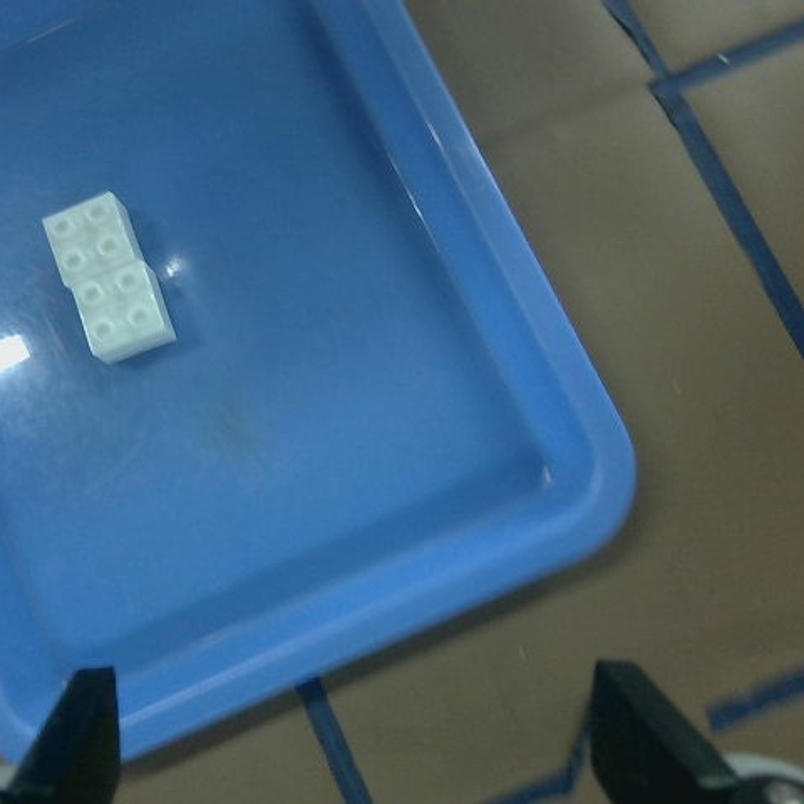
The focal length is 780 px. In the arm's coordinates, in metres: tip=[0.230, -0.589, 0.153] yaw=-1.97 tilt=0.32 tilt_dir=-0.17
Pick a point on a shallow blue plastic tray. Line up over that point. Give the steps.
Shallow blue plastic tray: pixel (374, 439)
Spot straight below the gripper: (354, 627)
Offset right in the image ≈ 0.011 m
Offset up in the image ≈ 0.073 m
Image right, in the arm's axes = (cos(yaw), sin(yaw)) = (cos(-1.97), sin(-1.97)) = (-0.389, -0.921)
Image up, in the arm's axes = (-sin(yaw), cos(yaw)) = (0.921, -0.389)
Move = offset right × image right + offset up × image up = 0.011 × (-0.389, -0.921) + 0.073 × (0.921, -0.389) = (0.063, -0.039) m
New position = tip + move = (0.230, -0.589) + (0.063, -0.039) = (0.293, -0.628) m
Length of the move = √(0.063² + (-0.039)²) = 0.074 m
Lined up already (within 0.02 m)? 0.074 ≥ 0.02, so no
